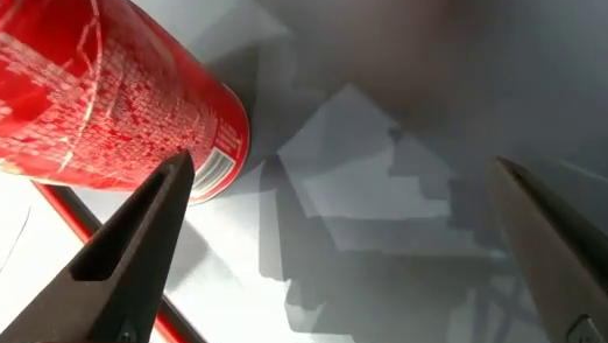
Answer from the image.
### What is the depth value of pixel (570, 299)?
about 3.2 in

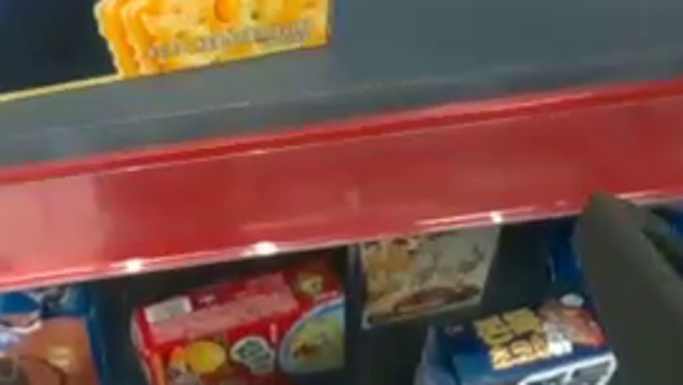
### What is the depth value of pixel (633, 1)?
about 11.3 in

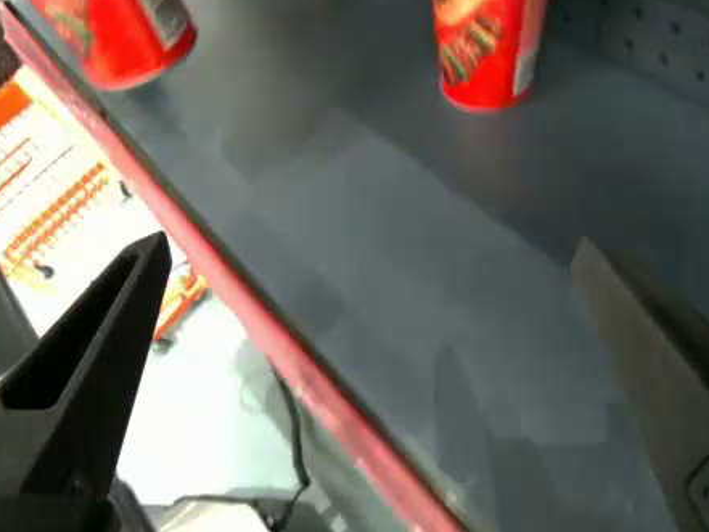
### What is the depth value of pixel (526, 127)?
about 14.8 in

